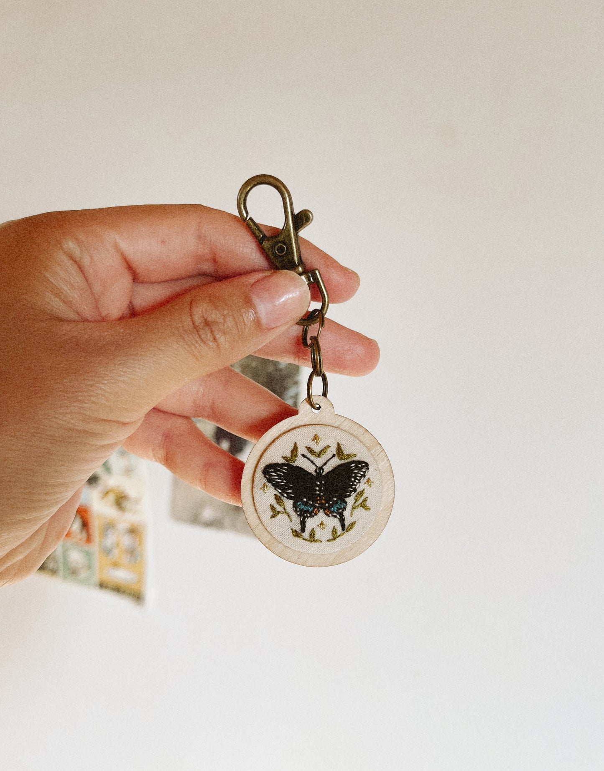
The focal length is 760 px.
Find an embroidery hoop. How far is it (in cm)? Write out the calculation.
Location: (319, 421)
Opposite edges: (311, 566), (324, 398)
Span in pixels = √((324 − 311)² + (566 − 398)²) = 169 px
Physical span ≈ 4.8 cm
Distance from the camera = focal length × physical span ÷ span in pixels = 760 × 4.8 ÷ 169 = 21.6 cm
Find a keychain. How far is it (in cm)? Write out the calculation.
Location: (314, 446)
Opposite edges: (274, 177), (329, 563)
Span in pixels = √((329 − 274)² + (563 − 177)²) = 390 px
Physical span ≈ 11.1 cm
Distance from the camera = focal length × physical span ÷ span in pixels = 760 × 11.1 ÷ 390 = 21.6 cm
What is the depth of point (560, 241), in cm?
23.2
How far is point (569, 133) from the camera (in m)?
0.226
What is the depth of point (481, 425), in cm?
25.1
